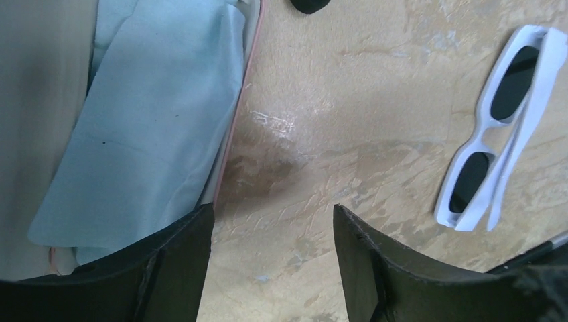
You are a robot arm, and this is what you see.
Seen from the wrist camera, the light blue cloth near (126, 186) is offset from the fingertips by sixty-nine millimetres left.
